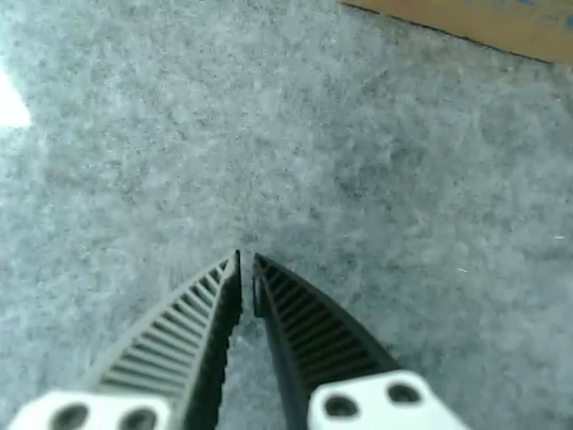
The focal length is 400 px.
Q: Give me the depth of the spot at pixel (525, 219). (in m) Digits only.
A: 0.185
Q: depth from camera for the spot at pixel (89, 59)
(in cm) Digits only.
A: 18.7
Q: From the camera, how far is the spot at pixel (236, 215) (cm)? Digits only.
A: 17.5
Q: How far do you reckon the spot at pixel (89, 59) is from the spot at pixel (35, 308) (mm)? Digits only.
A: 112
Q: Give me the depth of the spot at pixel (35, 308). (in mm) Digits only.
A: 159
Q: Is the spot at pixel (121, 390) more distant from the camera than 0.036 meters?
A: yes
